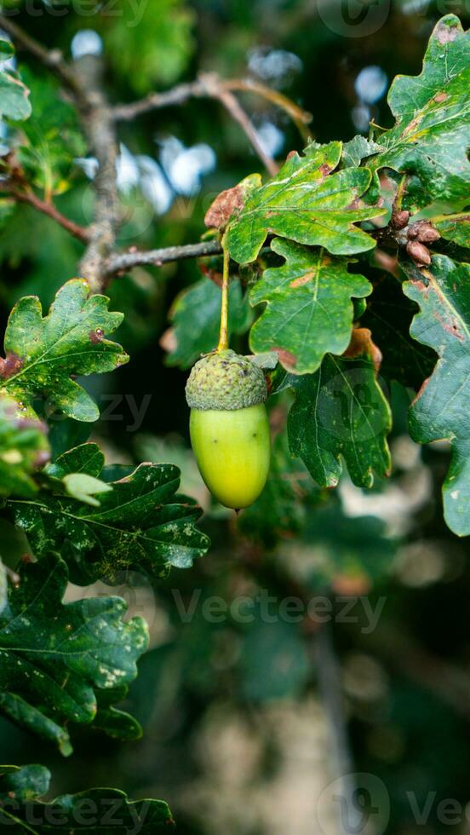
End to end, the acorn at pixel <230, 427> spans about 32 millimetres.
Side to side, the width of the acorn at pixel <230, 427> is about 15 millimetres.
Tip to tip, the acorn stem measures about 22 millimetres.
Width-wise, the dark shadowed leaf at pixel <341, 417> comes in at 21 millimetres.
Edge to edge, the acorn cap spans 16 millimetres.
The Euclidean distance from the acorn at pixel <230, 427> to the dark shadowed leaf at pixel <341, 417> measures 24 millimetres.
